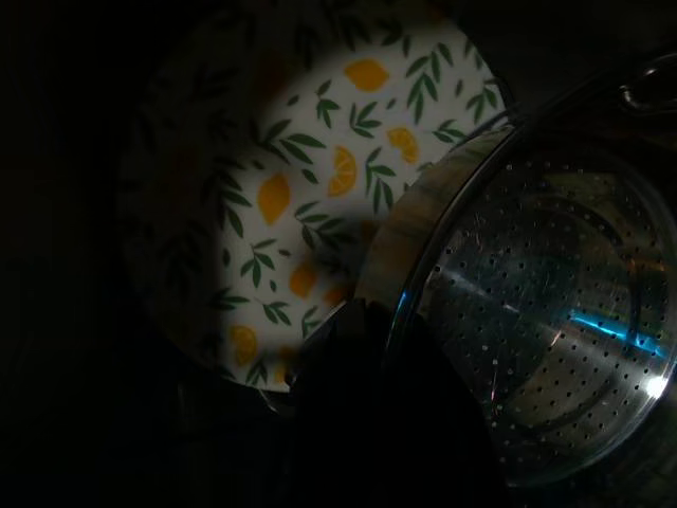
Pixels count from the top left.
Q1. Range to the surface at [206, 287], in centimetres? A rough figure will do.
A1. 20 centimetres

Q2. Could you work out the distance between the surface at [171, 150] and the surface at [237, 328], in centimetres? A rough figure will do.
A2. 9 centimetres

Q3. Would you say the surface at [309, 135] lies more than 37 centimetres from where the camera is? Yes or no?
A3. no

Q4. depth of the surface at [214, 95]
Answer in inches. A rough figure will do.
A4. 7 inches

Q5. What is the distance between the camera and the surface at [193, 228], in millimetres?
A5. 187 millimetres

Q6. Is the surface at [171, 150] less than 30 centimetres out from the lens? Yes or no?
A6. yes

